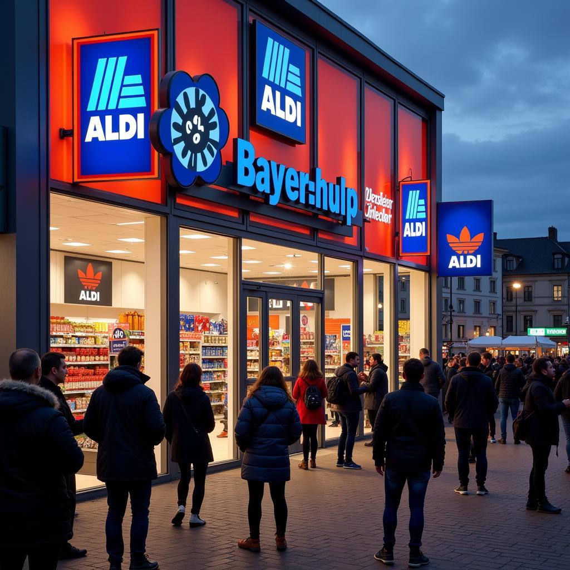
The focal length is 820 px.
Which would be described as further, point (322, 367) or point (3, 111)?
point (322, 367)

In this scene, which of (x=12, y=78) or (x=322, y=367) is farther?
(x=322, y=367)

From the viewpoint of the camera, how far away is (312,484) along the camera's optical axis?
11555 mm

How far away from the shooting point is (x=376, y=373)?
14320 millimetres

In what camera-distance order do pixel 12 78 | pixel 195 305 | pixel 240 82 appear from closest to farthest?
pixel 12 78 < pixel 240 82 < pixel 195 305

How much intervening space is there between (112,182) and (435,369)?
887cm

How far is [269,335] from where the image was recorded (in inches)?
555

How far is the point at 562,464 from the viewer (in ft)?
45.5

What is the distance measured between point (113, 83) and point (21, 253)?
2.36 metres

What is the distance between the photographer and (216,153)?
11.6 meters

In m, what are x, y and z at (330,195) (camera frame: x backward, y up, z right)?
(-15.46, 1.69, 0.86)

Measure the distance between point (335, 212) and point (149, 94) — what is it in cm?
637

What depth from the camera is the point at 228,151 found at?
12953 mm

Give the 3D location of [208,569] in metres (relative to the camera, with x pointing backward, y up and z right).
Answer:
(-6.93, -2.40, -0.64)

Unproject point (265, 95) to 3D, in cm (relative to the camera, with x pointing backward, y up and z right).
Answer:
(-1387, 319, -32)

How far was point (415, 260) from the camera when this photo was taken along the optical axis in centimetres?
2036

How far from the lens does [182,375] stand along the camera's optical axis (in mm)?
8477

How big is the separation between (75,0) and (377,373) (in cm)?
781

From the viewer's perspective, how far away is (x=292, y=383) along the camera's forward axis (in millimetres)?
14633

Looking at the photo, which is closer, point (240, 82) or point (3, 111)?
point (3, 111)

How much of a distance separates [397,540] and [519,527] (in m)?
1.43

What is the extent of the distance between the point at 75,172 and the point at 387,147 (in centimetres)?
1051

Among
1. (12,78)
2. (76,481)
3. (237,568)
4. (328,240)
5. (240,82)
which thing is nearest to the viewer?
(237,568)
